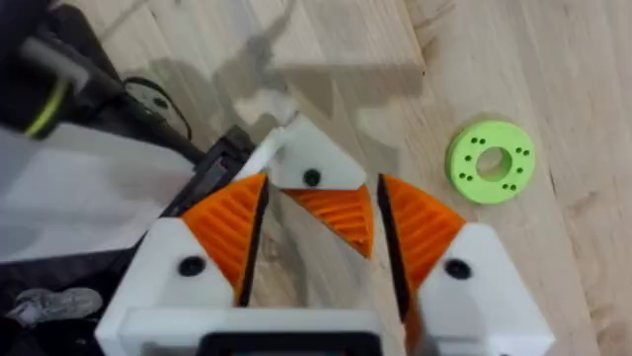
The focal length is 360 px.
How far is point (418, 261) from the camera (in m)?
0.130
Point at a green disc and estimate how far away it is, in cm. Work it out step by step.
Pixel: (492, 184)
Endpoints: (446, 162), (534, 162)
Size in the image = 534 − 446 = 88 px
Actual size ≈ 9.1 cm
Depth = focal length × actual size / size in the image = 360 × 9.1 / 88 = 37.2 cm
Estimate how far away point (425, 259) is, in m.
0.131
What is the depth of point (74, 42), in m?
0.337
